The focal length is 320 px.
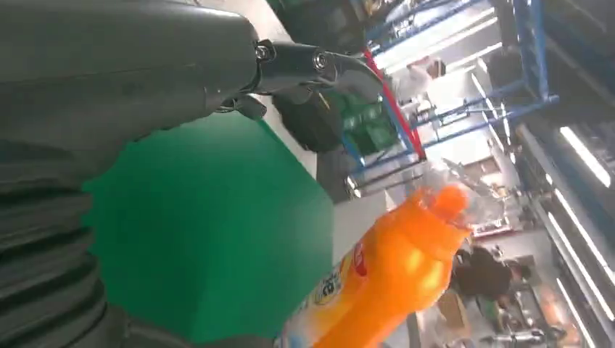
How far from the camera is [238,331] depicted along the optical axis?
1.721 feet

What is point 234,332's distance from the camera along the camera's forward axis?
1.700 ft

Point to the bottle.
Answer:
(392, 275)
